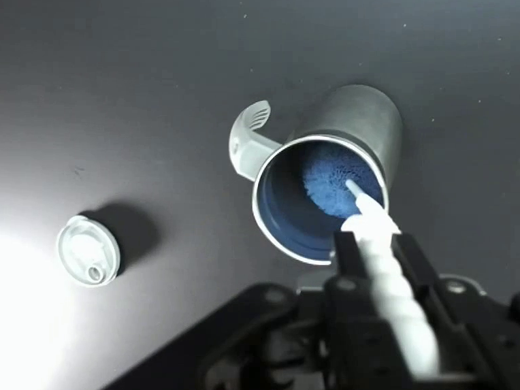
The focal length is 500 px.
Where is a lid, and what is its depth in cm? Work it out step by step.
Pixel: (86, 247)
Edges: (64, 227), (114, 277)
Apparent size = sqrt((114 - 64)^2 + (277 - 227)^2) = 71 px
True size ≈ 9.0 cm
Distance = focal length * true size / apparent size = 500 * 9.0 / 71 = 63.4 cm
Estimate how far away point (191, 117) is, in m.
0.558
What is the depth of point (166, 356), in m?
0.099
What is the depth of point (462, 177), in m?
0.515
